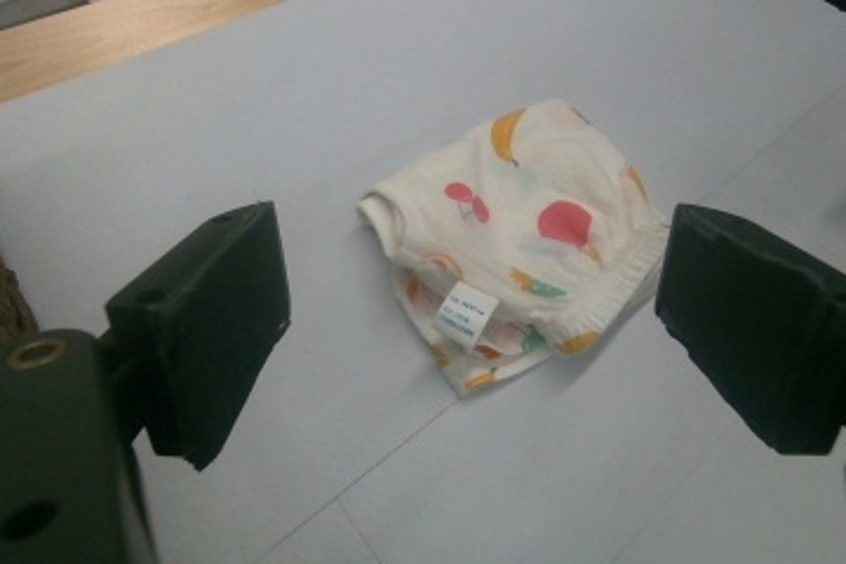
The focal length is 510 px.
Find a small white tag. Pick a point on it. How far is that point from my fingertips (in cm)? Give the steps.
Where the fingertips would meet: at (459, 260), depth: about 10.8 cm
Small white tag: at (466, 313), depth: about 21.6 cm
Ahead = object depth - fingertip depth = 21.6 - 10.8 = 10.8 cm
Right of the fingertips: about 0.8 cm
Down from the fingertips: about 1.8 cm
Straight-line distance = sqrt(ahead^2 + right^2 + down^2) = sqrt(10.8^2 + 0.8^2 + 1.8^2) = 11.0 cm
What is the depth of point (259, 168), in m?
0.290
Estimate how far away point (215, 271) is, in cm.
8.1
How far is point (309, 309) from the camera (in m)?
0.251
